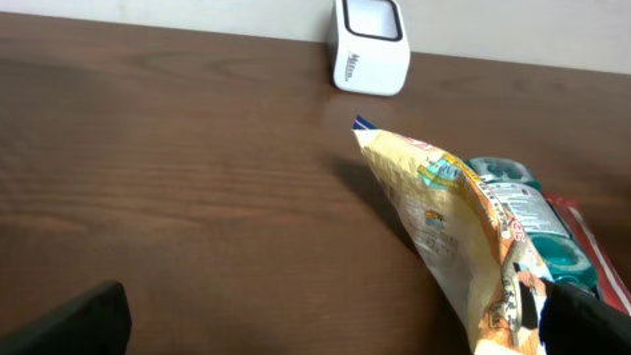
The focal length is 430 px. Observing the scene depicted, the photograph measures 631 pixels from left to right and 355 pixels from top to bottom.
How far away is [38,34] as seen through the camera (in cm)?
48.3

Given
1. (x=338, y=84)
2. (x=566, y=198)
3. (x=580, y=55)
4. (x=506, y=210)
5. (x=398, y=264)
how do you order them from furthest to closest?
(x=580, y=55) > (x=338, y=84) > (x=566, y=198) > (x=398, y=264) > (x=506, y=210)

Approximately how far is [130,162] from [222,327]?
0.167 m

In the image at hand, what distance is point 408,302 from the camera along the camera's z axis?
29.8cm

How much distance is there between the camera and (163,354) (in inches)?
9.53

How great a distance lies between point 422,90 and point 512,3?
0.238 meters

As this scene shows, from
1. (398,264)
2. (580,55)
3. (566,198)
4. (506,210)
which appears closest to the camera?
(506,210)

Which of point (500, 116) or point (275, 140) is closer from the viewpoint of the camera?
point (275, 140)

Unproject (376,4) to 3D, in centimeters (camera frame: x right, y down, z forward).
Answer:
(7.7, -21.7, 53.0)

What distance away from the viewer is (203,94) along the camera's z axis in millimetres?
453

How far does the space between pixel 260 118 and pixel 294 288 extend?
0.665 ft

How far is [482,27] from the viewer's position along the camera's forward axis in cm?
65.4

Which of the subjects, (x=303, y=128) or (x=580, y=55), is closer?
(x=303, y=128)

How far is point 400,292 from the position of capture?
0.993ft

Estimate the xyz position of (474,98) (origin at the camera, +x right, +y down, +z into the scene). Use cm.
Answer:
(21.5, -10.7, 57.1)

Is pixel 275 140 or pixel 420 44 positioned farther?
pixel 420 44

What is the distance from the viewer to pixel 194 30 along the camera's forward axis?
568 millimetres

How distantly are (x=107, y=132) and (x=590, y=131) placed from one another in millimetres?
580

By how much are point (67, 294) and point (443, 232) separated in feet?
0.760

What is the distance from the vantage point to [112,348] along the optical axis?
9.4 cm

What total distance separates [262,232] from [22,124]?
0.738 ft

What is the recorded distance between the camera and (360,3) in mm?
524

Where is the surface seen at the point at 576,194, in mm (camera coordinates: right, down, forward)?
(273, 17, 440)
